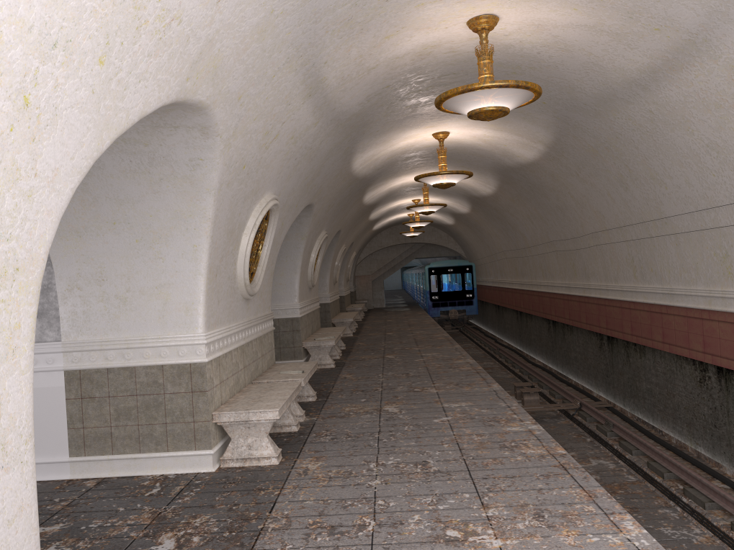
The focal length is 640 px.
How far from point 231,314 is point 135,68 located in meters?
3.78

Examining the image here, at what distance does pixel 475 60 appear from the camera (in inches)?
286

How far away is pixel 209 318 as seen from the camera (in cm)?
587

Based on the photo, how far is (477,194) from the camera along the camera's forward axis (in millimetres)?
17005

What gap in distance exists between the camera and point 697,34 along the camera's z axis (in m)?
5.38

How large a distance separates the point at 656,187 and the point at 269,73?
18.7 feet

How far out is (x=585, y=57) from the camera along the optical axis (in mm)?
6703

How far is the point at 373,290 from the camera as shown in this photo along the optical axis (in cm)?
3268

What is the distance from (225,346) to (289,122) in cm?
230

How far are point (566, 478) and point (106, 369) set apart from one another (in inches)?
158

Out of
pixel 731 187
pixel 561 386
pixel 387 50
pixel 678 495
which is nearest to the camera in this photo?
pixel 387 50

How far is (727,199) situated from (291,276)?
7163 millimetres

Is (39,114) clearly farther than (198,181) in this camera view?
No

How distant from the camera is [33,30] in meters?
2.40

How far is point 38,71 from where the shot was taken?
8.31ft

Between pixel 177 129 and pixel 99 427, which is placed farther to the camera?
pixel 99 427

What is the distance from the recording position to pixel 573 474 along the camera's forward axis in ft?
16.4

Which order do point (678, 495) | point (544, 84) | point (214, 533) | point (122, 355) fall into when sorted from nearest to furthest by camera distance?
point (214, 533) → point (122, 355) → point (678, 495) → point (544, 84)

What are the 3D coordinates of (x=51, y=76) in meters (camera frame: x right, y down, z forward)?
(-1.30, -0.82, 2.63)

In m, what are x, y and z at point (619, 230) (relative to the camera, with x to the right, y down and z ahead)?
(4.06, -0.72, 10.25)

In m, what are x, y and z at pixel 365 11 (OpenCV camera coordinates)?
(-0.01, -2.10, 5.09)

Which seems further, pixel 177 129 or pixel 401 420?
pixel 401 420

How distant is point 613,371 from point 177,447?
870cm
